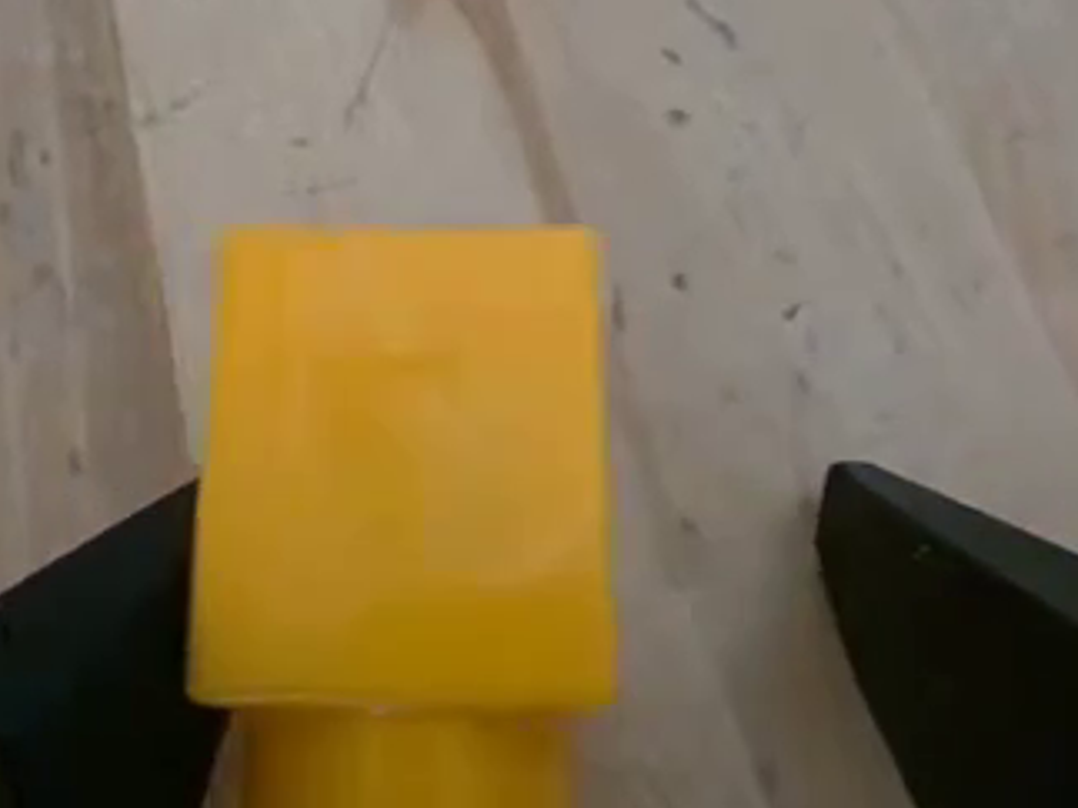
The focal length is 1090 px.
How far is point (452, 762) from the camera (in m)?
0.08
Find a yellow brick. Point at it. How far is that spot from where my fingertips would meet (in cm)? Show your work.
Where the fingertips would meet: pixel (534, 512), depth: about 10.9 cm
Yellow brick: pixel (405, 482), depth: about 7.8 cm
Forward = object depth - fingertip depth = 7.8 - 10.9 = -3.1 cm
Right of the fingertips: about -1.2 cm
Down from the fingertips: about -0.7 cm
Straight-line distance = sqrt(forward^2 + right^2 + down^2) = sqrt((-3.1)^2 + (-1.2)^2 + (-0.7)^2) = 3.4 cm
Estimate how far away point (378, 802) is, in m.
0.08
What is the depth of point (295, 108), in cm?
13.0
